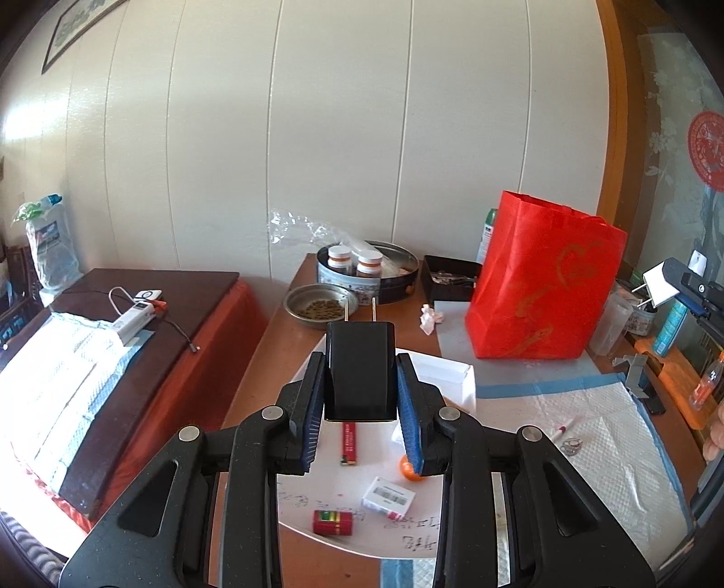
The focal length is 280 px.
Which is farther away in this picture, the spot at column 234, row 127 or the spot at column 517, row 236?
the spot at column 234, row 127

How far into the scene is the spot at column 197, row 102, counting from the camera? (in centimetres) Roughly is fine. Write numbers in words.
sixty-two centimetres

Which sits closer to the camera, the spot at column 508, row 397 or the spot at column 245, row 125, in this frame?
the spot at column 508, row 397

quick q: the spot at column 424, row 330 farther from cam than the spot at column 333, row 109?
nope

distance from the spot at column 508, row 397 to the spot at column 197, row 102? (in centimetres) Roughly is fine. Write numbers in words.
one hundred twelve centimetres

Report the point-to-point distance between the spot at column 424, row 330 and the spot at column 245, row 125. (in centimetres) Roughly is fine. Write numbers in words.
seventy-six centimetres

